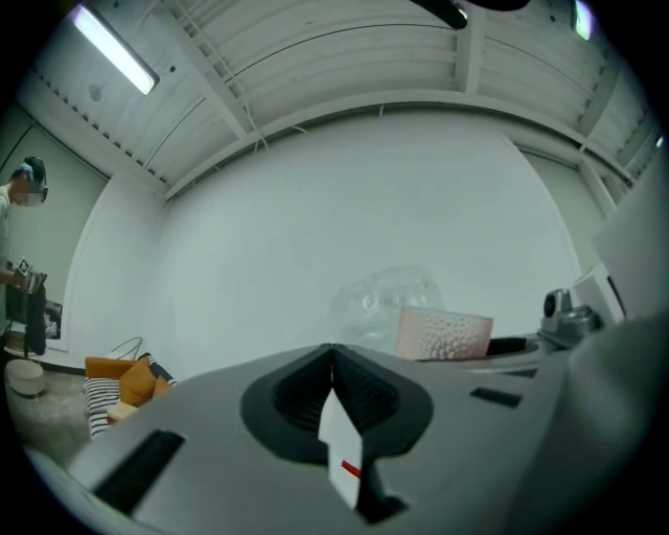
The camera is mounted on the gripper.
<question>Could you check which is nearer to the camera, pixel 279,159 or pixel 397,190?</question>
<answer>It's pixel 397,190.</answer>
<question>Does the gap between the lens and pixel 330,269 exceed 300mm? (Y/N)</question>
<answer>Y</answer>
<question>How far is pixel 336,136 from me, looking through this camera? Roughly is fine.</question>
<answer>It's roughly 945mm from the lens.</answer>
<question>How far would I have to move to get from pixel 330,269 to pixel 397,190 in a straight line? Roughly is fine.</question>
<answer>roughly 485mm</answer>
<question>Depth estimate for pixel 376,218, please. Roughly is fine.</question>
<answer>Around 655mm.</answer>
